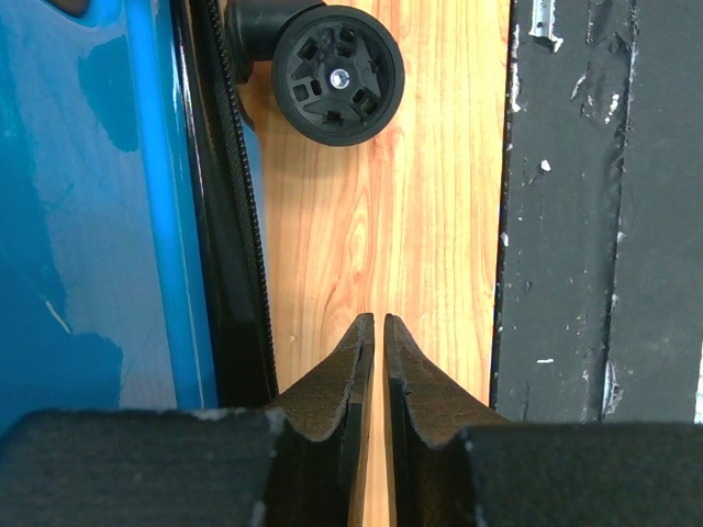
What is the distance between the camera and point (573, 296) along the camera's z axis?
0.249m

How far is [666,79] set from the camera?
0.771 feet

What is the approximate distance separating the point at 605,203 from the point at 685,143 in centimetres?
5.3

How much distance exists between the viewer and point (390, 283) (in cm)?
25.1

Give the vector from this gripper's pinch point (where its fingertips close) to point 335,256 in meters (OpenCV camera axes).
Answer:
(-0.016, -0.023, 0.100)

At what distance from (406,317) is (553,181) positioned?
0.105 meters

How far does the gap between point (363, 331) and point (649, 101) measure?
214mm

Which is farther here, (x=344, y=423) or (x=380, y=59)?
(x=380, y=59)

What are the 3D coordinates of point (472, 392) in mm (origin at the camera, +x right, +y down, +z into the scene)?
(67, 71, 257)

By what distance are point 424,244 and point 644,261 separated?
0.120m

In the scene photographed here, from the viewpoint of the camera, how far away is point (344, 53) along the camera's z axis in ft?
0.632

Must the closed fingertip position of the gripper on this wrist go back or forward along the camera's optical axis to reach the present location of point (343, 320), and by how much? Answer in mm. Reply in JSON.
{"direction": "forward", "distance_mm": 103}

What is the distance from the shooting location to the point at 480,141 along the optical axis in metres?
0.243

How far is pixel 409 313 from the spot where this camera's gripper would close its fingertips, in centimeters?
10.6

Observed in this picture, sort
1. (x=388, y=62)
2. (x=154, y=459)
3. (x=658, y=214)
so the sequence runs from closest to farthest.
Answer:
(x=154, y=459), (x=388, y=62), (x=658, y=214)

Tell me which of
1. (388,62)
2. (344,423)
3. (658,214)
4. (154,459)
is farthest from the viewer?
(658,214)

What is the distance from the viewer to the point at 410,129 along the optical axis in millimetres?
242

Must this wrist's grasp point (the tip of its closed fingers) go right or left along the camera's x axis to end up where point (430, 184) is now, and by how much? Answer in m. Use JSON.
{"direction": "right", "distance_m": 0.033}

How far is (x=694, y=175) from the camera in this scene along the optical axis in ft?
0.787

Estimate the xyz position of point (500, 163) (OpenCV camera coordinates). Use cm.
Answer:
(7.8, -5.3, 24.4)

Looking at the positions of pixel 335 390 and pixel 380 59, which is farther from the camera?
pixel 380 59

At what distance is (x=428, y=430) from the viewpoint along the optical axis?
6.5 cm

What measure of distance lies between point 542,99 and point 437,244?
9.2 cm

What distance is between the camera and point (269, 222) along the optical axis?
0.247 meters

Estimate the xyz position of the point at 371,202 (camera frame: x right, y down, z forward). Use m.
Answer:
(0.011, -0.031, 0.246)

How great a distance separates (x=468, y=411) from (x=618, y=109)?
8.97 inches

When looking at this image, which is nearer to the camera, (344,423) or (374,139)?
(344,423)
